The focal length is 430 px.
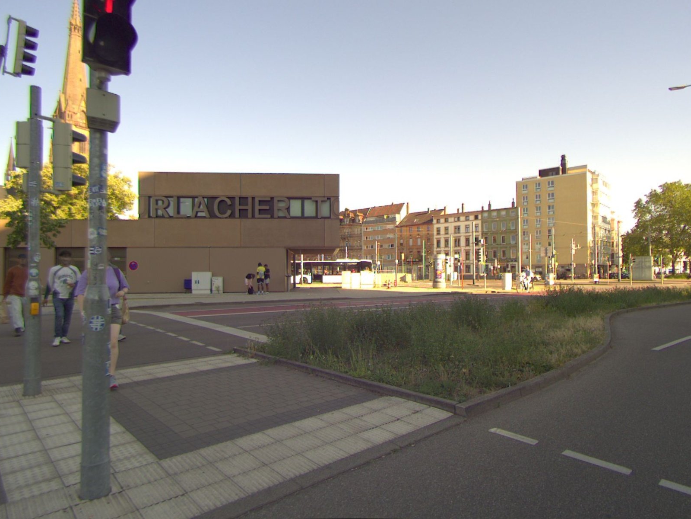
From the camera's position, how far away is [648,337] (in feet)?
29.6

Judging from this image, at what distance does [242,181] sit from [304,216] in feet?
14.9

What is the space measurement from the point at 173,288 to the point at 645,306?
25234 millimetres

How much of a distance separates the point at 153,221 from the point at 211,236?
375 cm

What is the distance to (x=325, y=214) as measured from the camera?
28416mm

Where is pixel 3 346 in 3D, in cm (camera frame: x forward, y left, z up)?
(779, 614, -150)

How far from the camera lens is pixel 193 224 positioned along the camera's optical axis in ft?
90.9

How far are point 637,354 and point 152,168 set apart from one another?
27719 millimetres

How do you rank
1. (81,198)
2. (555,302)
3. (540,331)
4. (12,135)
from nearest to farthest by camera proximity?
(81,198)
(12,135)
(540,331)
(555,302)

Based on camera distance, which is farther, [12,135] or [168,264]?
[168,264]

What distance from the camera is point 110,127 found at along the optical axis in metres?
2.78

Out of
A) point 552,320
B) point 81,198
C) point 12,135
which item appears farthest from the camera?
point 552,320

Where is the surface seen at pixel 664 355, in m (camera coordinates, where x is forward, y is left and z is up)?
(7.21, -5.52, -1.60)

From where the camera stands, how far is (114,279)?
18.2ft

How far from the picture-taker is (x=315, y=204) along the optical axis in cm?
2845

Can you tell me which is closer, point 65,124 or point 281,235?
point 65,124

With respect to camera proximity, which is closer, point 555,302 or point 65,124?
point 65,124

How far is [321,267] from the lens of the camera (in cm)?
5186

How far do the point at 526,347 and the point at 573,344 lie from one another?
3.40 ft

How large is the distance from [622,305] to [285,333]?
1353 centimetres

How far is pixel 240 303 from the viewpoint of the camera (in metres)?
17.3

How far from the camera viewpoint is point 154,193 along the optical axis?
27.6m

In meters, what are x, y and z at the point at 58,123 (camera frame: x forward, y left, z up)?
(5.27, 3.49, 1.59)
